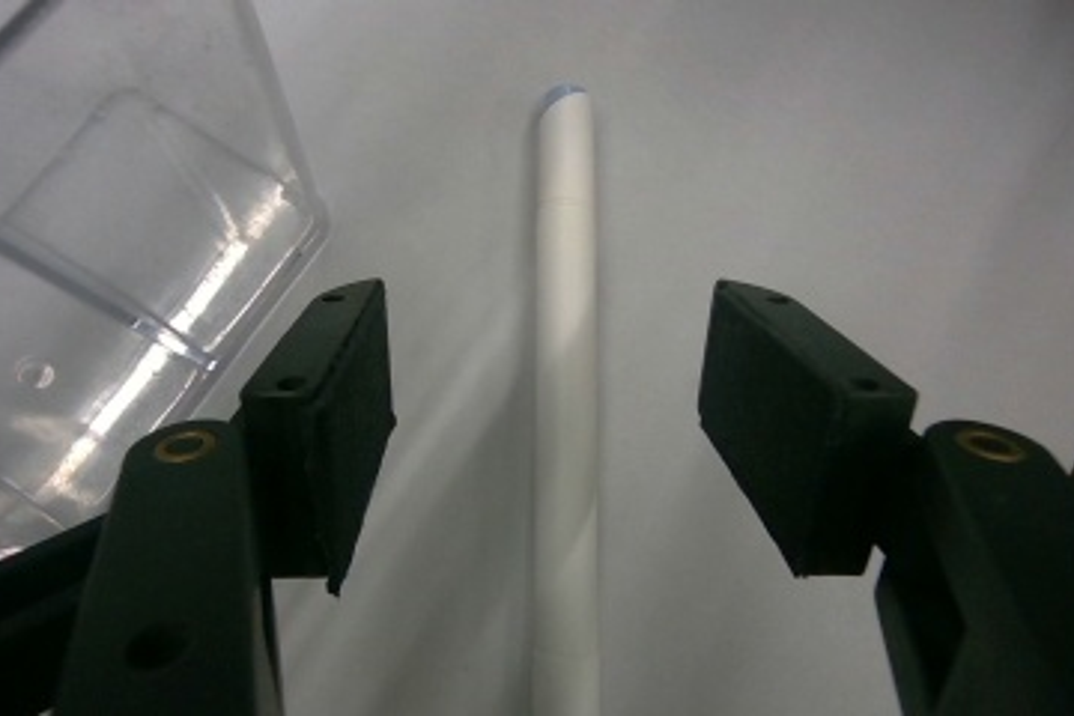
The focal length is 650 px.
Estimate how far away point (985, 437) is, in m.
0.071
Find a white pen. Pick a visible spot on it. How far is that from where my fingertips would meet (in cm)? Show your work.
Where the fingertips would meet: pixel (561, 369), depth ≈ 11.2 cm
White pen: pixel (565, 371), depth ≈ 13.1 cm
Forward = object depth - fingertip depth = 13.1 - 11.2 = 1.9 cm
Right of the fingertips ≈ 0.3 cm
Down from the fingertips ≈ 0.1 cm
Total distance = √(forward² + right² + down²) = √(1.9² + 0.3² + 0.1²) = 1.9 cm
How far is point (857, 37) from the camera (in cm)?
16.7
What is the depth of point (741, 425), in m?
0.094
